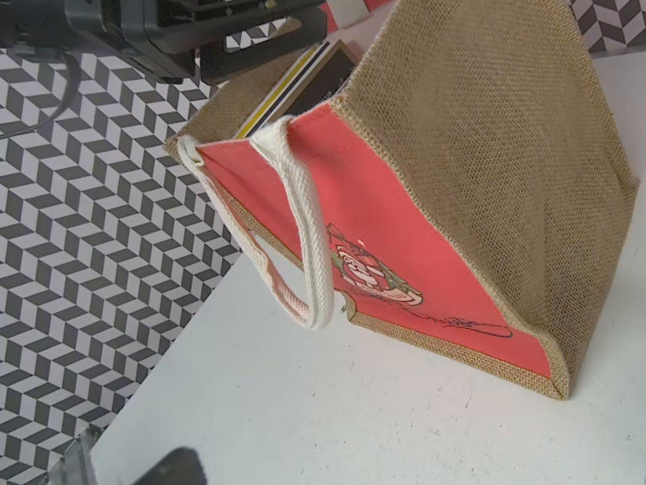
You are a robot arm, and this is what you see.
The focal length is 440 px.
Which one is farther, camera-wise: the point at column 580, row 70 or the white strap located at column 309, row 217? the point at column 580, row 70
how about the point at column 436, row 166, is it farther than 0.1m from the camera yes
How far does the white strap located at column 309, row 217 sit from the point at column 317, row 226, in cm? 0.6cm
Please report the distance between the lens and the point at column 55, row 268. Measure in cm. 67.9cm
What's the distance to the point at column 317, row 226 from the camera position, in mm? 221mm
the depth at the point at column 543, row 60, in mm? 242mm
